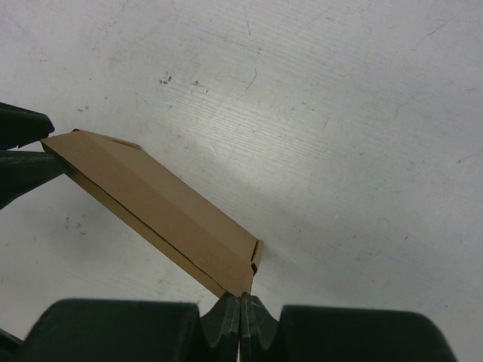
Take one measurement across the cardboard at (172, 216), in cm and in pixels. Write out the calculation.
Actual span ~ 13.3 cm
Edges: (66, 134), (252, 279)
Apparent span = sqrt((252 - 66)**2 + (279 - 134)**2) = 236 px
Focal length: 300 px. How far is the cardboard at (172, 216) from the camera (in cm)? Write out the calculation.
Distance from the camera = focal length * actual span / apparent span = 300 * 13.3 / 236 = 16.9 cm
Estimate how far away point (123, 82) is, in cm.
24.8
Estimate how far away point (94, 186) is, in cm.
16.0
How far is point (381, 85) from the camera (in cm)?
22.1
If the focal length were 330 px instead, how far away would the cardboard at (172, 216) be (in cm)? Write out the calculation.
Distance from the camera = focal length * actual span / apparent span = 330 * 13.3 / 236 = 18.6 cm
